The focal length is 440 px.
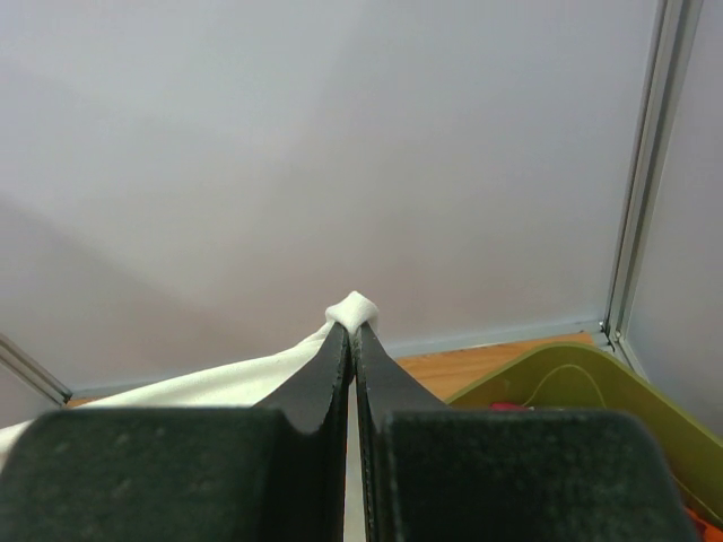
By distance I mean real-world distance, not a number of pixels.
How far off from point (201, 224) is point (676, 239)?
2.230 feet

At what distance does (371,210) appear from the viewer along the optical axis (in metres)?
0.669

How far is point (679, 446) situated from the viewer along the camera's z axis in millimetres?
503

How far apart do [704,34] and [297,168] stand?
19.53 inches

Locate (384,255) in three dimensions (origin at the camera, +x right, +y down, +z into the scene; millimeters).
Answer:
(47, -22, 726)

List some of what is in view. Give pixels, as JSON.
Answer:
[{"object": "hem", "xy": [353, 311]}]

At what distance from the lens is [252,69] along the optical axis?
1.763 feet

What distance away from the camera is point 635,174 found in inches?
23.90

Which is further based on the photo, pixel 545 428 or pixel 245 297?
pixel 245 297

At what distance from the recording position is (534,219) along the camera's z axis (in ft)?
2.202

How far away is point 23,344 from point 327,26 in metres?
0.893

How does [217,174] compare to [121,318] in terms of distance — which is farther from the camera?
[121,318]

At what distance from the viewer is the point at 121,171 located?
633 mm

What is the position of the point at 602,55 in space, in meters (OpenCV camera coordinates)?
(0.294, -0.255, 0.516)

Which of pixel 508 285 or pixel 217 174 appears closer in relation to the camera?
pixel 217 174

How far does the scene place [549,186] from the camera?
24.94 inches

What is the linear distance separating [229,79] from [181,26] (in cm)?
7.6

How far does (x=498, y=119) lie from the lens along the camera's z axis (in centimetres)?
57.1
